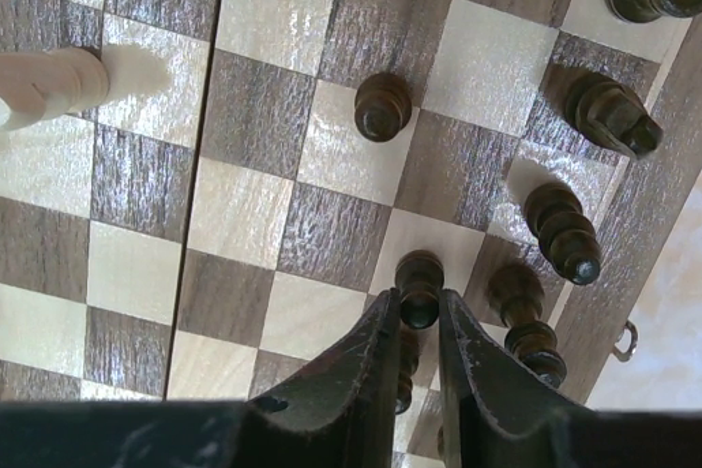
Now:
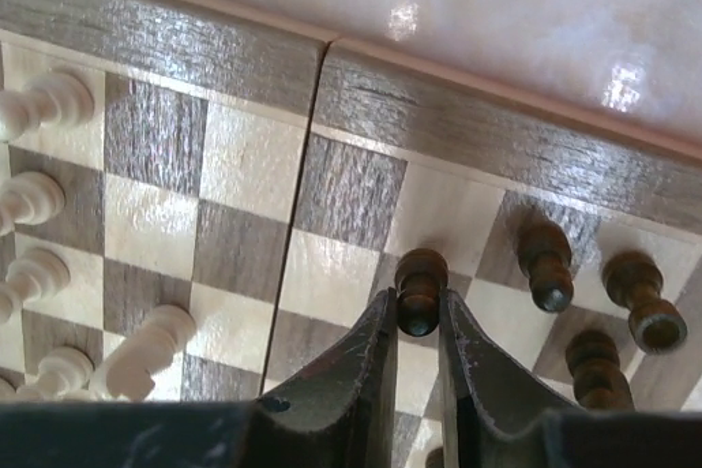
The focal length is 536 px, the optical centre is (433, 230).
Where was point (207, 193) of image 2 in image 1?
out of view
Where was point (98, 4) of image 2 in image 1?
out of view
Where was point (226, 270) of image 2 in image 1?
out of view
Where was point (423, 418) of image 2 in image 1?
[393, 208]
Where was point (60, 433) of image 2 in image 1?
on the gripper
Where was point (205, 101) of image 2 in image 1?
out of view
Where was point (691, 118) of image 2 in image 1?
out of view
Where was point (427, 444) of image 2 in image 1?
[398, 247]
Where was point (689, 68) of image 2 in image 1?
out of view
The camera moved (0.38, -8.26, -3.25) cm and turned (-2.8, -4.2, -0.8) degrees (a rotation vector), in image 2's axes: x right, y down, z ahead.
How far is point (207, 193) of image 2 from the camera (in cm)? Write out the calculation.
In image 1: out of view, so can't triangulate
Depth by eye ≈ 16.1 cm
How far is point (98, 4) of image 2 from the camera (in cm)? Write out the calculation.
In image 1: out of view, so can't triangulate
Depth by eye ≈ 14.0 cm
